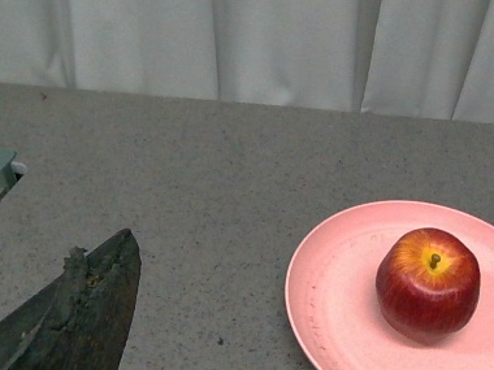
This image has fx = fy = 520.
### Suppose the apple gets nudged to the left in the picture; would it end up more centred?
Yes

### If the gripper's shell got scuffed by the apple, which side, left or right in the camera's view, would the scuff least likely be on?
Left

